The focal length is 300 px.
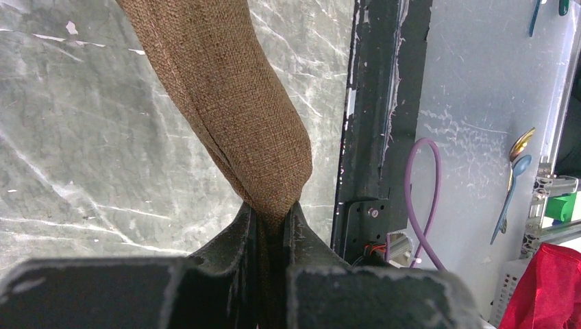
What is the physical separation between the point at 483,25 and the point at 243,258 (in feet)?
1.691

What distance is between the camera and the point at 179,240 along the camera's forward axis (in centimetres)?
27.7

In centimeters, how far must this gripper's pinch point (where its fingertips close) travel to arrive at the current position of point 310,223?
20.5

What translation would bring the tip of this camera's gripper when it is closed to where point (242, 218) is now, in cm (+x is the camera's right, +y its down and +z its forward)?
(-1.1, 0.1, -4.2)

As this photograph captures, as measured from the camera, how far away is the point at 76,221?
235mm

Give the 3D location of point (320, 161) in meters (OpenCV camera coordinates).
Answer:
(0.035, -0.006, 0.337)

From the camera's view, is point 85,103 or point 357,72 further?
point 357,72

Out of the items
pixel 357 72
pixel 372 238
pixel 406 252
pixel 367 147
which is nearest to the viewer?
pixel 357 72

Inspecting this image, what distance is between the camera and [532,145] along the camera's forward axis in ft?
1.847

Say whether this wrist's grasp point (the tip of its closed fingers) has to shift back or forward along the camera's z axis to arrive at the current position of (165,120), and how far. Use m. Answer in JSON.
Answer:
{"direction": "forward", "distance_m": 0.104}

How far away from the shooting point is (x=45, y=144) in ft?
0.712

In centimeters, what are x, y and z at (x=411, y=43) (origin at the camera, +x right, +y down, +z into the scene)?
(15.1, -15.2, 36.4)

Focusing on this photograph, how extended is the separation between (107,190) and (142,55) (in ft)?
0.371

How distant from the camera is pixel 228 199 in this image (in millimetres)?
293

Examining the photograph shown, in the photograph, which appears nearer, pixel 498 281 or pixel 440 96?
pixel 440 96

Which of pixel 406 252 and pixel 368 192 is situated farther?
pixel 406 252

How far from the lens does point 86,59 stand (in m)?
0.220

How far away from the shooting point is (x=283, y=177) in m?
0.118

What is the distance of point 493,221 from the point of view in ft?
1.775

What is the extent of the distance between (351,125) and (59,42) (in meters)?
0.279

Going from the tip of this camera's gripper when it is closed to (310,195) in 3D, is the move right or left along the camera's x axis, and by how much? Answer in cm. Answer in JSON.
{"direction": "right", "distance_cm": 3.0}

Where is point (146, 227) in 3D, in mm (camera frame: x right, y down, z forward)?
(-127, 54, 261)

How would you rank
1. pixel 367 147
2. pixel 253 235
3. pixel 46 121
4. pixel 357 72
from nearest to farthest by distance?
pixel 253 235, pixel 46 121, pixel 357 72, pixel 367 147

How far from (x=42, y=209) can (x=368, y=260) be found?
0.332 meters

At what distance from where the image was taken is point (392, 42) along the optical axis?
0.351 m

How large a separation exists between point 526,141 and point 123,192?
622 mm

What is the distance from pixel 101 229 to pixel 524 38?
653mm
